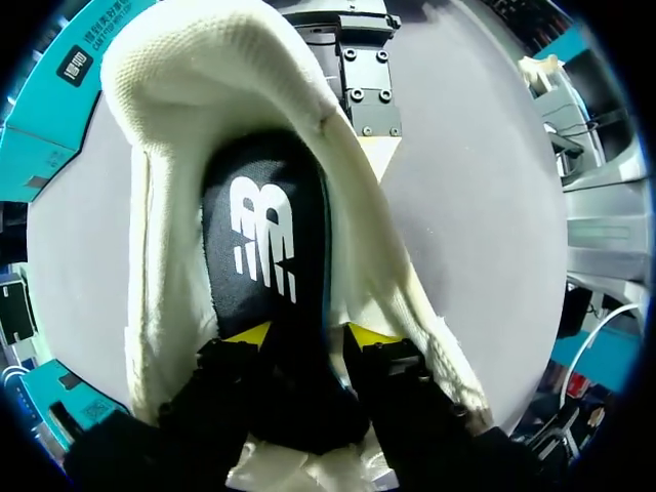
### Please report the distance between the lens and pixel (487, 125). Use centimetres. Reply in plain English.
In this image, the depth of pixel (487, 125) is roughly 13.6 centimetres.

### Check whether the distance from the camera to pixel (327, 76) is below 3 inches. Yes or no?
no

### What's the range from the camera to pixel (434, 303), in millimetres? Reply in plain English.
The camera is separated from pixel (434, 303) by 137 millimetres.

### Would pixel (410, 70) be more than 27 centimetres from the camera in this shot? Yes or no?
no

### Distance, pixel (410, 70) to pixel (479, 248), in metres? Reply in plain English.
Pixel (410, 70) and pixel (479, 248) are 0.162 metres apart.

